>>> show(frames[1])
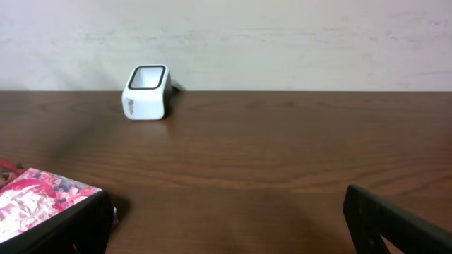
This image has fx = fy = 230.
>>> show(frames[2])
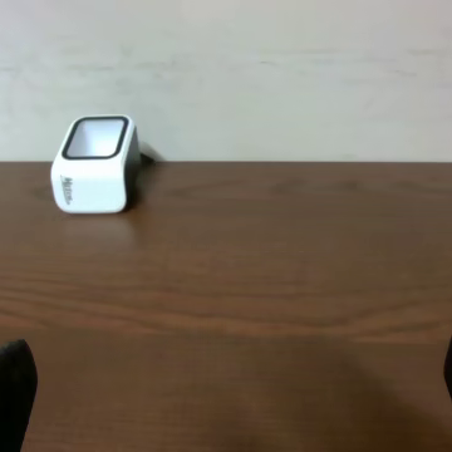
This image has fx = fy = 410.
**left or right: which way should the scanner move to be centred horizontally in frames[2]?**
Right

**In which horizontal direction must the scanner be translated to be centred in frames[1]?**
Right

